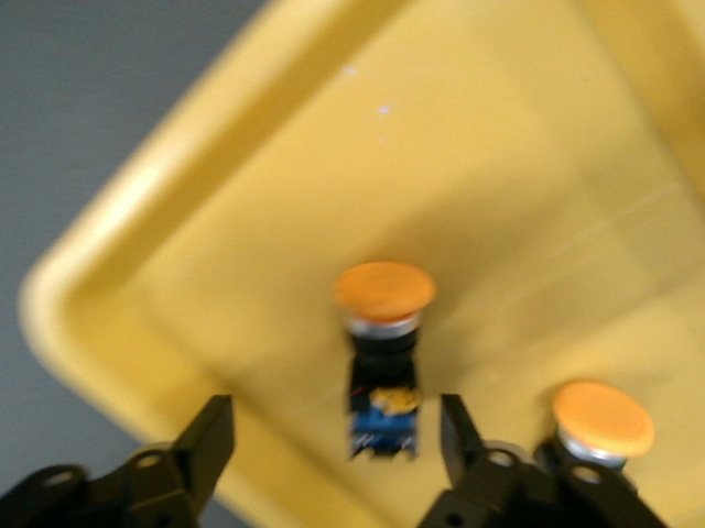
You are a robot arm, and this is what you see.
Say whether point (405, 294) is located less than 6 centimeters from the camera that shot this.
No.
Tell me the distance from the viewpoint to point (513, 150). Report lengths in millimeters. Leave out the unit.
163
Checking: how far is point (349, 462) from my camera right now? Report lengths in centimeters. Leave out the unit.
22.8
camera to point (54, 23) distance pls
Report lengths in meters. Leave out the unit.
0.157
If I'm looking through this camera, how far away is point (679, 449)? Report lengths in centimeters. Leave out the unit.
21.3
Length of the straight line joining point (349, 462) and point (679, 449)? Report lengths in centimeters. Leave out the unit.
16.7
